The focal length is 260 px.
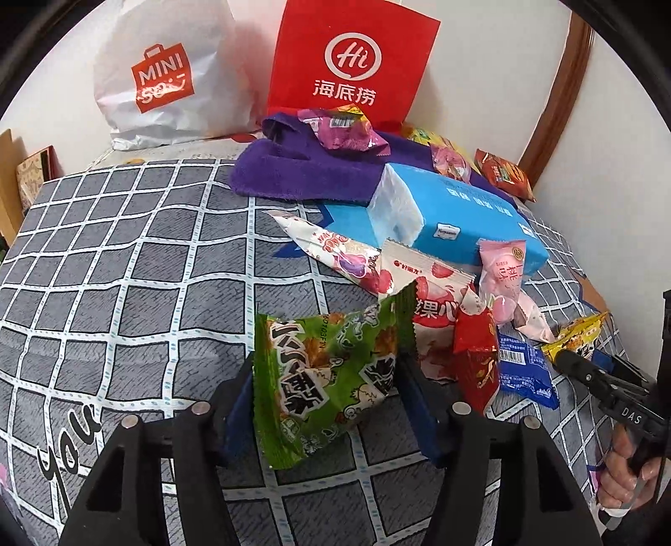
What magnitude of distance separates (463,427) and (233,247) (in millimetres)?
163

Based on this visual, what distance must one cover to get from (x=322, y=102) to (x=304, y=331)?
0.37 m

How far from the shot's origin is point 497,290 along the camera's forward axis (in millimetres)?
151

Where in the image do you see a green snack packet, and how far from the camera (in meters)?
[331,374], 0.095 meters

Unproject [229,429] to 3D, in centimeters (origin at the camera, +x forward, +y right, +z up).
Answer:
(6.5, -3.0, -4.1)

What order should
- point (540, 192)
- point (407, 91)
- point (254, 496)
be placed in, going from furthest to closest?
point (540, 192) > point (407, 91) > point (254, 496)

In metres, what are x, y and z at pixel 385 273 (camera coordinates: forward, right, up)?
(0.143, 0.031, 0.010)

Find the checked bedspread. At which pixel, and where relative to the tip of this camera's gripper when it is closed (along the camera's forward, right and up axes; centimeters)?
[126,269], offset (0.1, -13.6, 5.0)

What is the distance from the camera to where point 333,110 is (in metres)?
0.27

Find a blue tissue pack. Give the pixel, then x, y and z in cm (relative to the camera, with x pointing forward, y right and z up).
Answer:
(453, 214), at (15.1, 8.1, 5.1)

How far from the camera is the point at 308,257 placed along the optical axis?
0.17 m

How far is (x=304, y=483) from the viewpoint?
0.275 feet

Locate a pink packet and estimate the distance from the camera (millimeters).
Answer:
(503,273), 149 millimeters

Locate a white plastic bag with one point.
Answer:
(163, 76)

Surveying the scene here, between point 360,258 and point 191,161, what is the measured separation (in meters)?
0.21

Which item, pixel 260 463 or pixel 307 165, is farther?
pixel 307 165

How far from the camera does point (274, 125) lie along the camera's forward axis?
0.29m

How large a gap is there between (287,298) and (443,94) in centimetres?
55.8

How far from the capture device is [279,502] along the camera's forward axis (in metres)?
0.08

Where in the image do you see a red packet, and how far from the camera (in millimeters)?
(477, 356), 111 millimeters

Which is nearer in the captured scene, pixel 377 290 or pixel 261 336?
pixel 261 336

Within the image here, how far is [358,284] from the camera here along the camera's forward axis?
0.528ft

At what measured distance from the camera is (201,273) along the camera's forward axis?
0.15m
